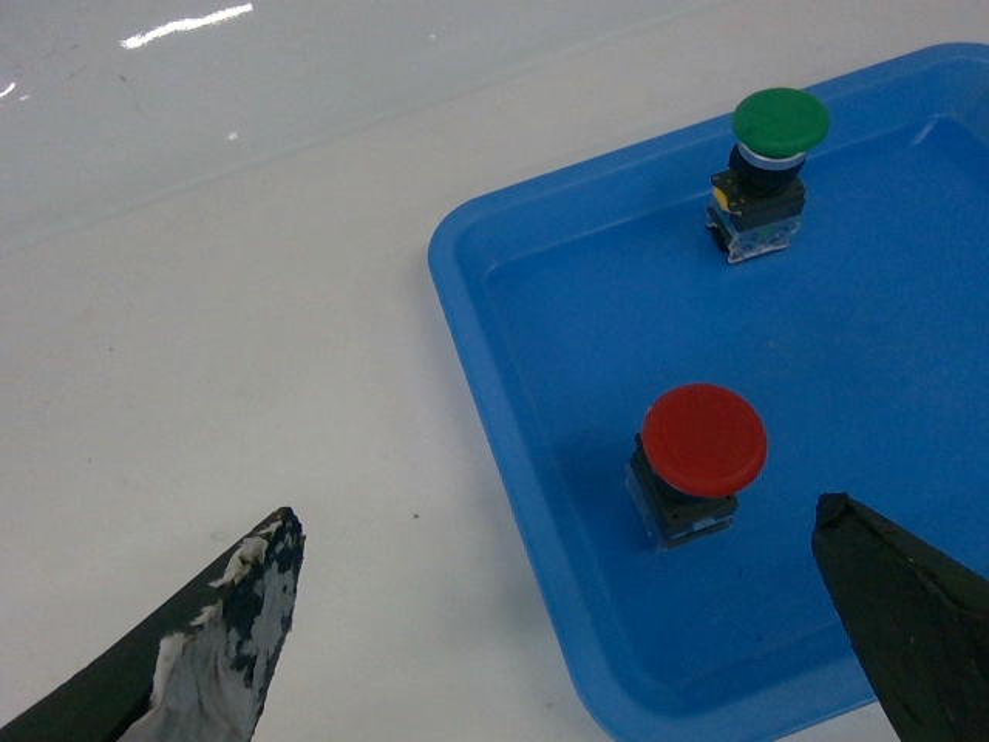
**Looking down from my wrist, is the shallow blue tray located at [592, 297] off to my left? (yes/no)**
no

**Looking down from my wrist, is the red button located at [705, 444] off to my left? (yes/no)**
no

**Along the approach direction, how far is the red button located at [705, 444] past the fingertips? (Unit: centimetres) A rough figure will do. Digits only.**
9

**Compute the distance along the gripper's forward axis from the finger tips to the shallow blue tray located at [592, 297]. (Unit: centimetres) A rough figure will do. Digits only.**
22

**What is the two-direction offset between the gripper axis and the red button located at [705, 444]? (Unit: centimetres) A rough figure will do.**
right: 5, down: 5

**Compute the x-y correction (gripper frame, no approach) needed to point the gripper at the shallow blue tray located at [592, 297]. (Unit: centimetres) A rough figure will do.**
right: 4, down: 5

